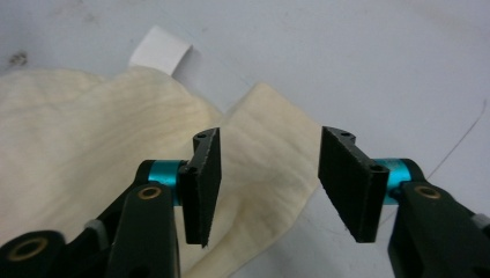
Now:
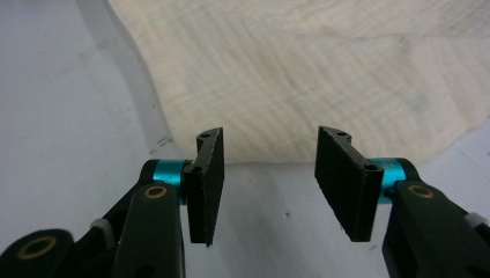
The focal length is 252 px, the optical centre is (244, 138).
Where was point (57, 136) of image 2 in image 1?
out of view
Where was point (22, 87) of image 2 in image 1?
out of view
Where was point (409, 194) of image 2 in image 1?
on the gripper
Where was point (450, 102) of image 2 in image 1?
hidden
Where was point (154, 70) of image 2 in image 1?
hidden
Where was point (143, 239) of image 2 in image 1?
on the gripper
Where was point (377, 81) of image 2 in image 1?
hidden
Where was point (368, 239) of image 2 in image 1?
on the gripper
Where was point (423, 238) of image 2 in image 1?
on the gripper
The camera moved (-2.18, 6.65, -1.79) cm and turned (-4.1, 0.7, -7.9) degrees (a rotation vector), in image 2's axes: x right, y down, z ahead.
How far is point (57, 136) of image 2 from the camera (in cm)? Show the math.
In image 1: out of view, so can't triangulate
Estimated depth: about 15.6 cm
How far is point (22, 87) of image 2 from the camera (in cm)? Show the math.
In image 1: out of view, so can't triangulate
Estimated depth: about 17.2 cm
